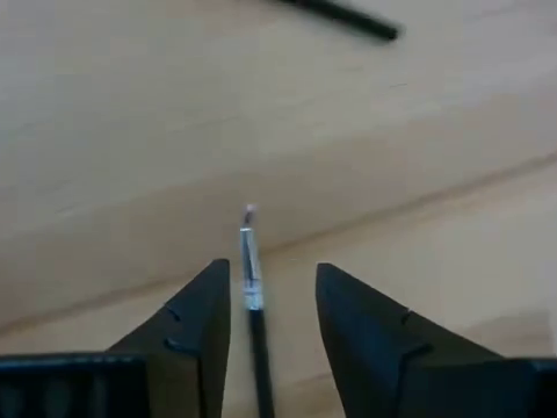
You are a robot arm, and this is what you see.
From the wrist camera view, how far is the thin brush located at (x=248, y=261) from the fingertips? 2.4 cm
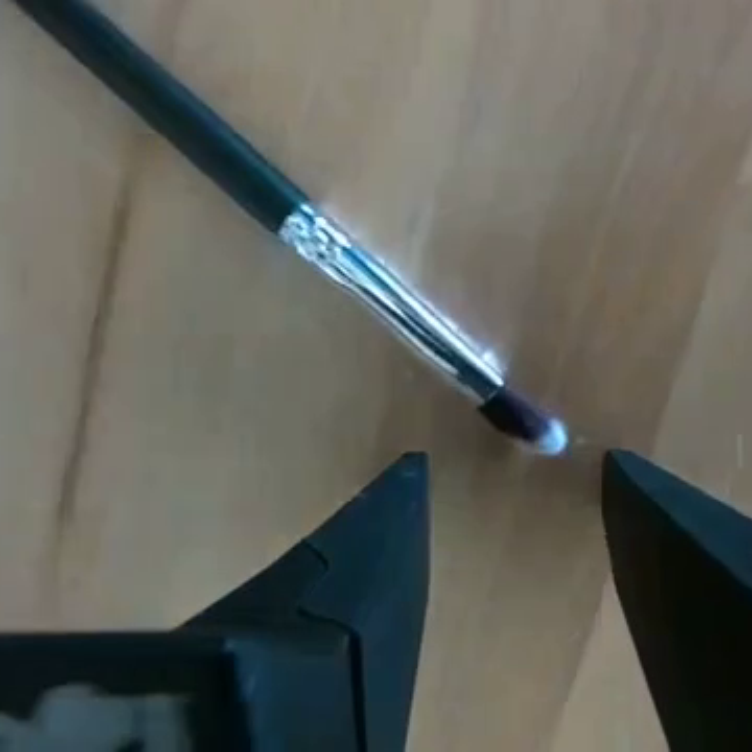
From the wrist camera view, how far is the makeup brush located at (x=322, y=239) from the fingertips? 5.4 cm
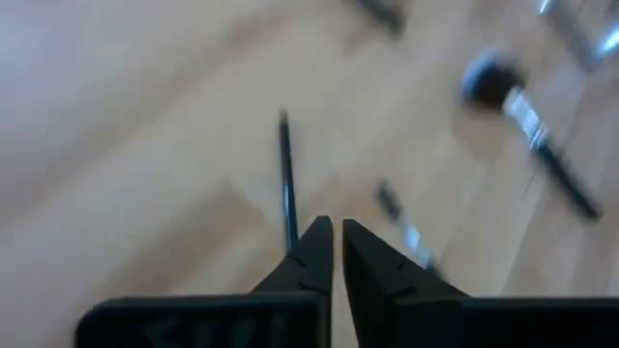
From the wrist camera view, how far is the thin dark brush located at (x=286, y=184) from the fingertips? 7.4 cm
